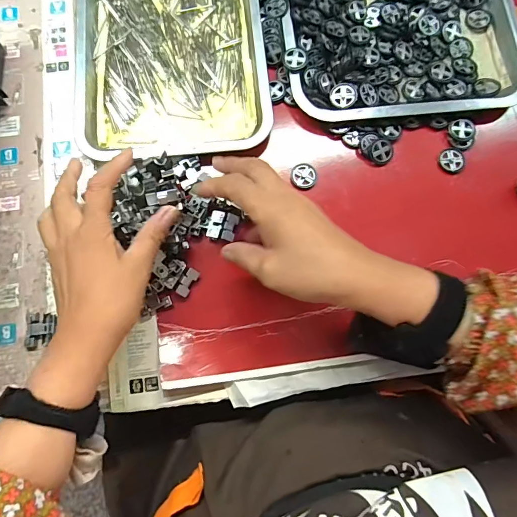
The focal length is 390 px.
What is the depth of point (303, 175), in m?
0.41
